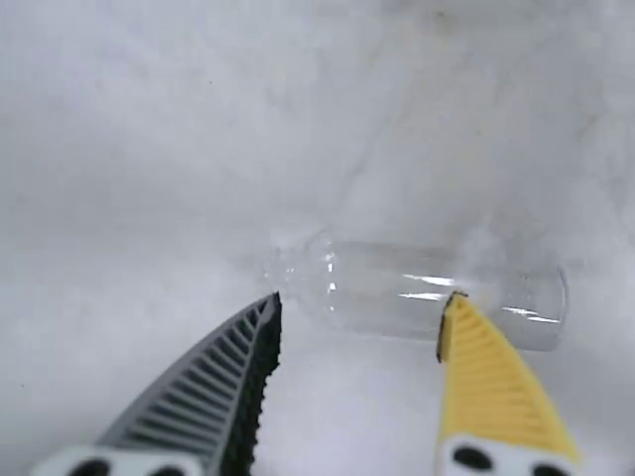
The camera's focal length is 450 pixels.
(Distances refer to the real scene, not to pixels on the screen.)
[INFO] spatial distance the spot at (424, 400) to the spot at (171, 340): 11 cm.
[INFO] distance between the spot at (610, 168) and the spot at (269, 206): 14 cm.
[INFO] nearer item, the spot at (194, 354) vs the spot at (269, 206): The spot at (194, 354).
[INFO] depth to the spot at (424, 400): 20 cm.
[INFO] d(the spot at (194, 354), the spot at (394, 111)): 12 cm.
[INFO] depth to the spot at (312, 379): 20 cm.
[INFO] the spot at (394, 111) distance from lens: 18 cm.
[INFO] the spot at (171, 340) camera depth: 19 cm.
